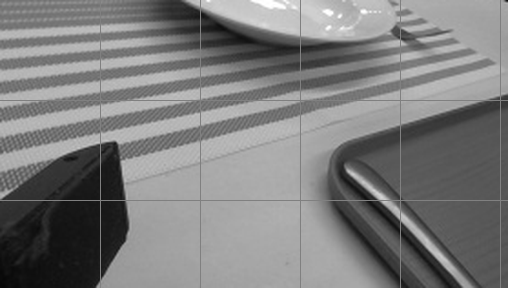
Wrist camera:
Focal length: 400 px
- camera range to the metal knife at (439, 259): 17.2 centimetres
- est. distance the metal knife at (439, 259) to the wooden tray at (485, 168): 10.2 centimetres
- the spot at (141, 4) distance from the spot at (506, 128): 30.3 centimetres
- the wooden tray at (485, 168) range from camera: 24.3 centimetres
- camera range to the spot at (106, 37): 27.7 centimetres
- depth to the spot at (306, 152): 22.7 centimetres
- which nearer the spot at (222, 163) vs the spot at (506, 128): the spot at (222, 163)
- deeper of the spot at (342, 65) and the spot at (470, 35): the spot at (470, 35)
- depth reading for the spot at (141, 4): 32.8 centimetres
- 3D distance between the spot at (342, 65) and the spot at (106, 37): 17.9 centimetres
